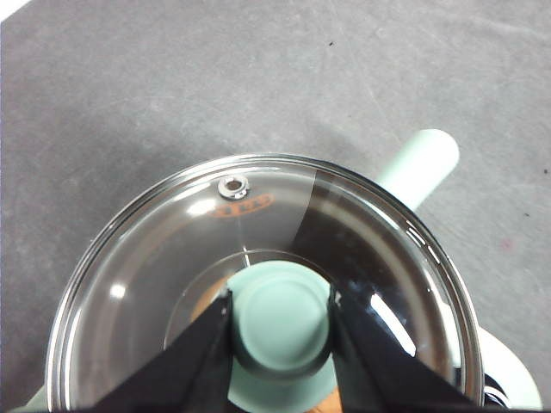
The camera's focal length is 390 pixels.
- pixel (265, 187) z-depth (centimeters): 18
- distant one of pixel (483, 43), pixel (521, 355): pixel (483, 43)
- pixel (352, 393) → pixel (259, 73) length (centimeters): 35
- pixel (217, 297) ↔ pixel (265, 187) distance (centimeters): 8
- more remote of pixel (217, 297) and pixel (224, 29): pixel (224, 29)
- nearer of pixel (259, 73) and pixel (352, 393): pixel (352, 393)
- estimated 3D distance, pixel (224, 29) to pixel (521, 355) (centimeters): 40
